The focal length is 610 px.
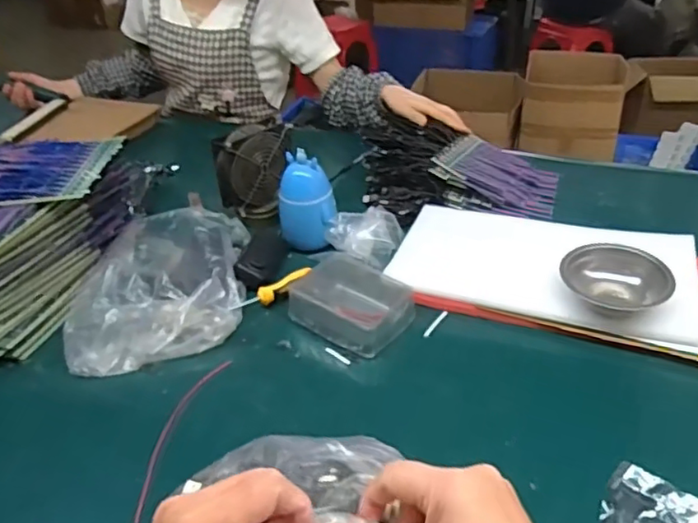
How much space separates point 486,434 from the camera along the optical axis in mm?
709

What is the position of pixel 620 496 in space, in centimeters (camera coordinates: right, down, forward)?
(20.6, 17.8, 45.7)

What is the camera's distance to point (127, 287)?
822mm

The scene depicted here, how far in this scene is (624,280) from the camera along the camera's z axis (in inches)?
28.93

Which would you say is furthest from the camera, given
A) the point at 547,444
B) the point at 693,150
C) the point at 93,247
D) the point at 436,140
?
the point at 693,150

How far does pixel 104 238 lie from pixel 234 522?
0.680 meters

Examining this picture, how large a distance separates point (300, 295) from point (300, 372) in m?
0.101

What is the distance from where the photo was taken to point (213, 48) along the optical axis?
1325 millimetres

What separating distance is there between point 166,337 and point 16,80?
41.85 inches

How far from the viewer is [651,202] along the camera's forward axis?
38.24 inches

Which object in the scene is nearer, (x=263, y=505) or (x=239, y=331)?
(x=263, y=505)

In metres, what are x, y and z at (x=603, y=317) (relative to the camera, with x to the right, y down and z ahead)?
(0.309, 0.069, 0.724)

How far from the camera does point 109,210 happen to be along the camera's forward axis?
927 millimetres

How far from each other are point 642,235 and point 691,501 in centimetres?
46.8

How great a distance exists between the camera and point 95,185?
854mm

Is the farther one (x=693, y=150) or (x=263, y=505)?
(x=693, y=150)

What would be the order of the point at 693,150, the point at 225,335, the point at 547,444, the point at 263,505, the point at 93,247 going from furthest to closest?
1. the point at 693,150
2. the point at 93,247
3. the point at 225,335
4. the point at 547,444
5. the point at 263,505

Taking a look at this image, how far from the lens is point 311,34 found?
129.2 centimetres

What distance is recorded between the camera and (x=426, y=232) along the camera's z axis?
90.2 cm

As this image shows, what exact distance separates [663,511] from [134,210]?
868 millimetres

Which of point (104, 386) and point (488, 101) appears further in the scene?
point (488, 101)

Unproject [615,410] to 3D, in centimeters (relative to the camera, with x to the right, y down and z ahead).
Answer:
(30.4, 17.1, 68.5)

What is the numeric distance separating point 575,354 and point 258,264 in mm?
441
